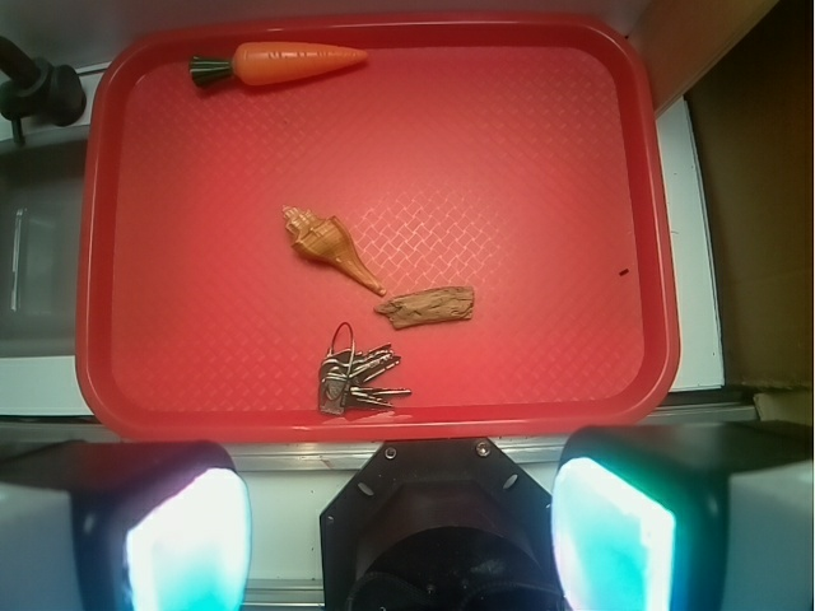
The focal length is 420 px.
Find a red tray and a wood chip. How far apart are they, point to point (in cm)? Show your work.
Red tray: at (481, 158), depth ≈ 30.3 cm
Wood chip: at (446, 304), depth ≈ 28.8 cm
Gap in the image plane ≈ 11.0 cm
Depth gap = 30.3 − 28.8 = 1.5 cm
Distance = √(gap in the image plane² + depth gap²) = √(11.0² + 1.5²) = 11.1 cm
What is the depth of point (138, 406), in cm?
28.8
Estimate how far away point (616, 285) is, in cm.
29.3
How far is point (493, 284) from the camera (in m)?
0.294
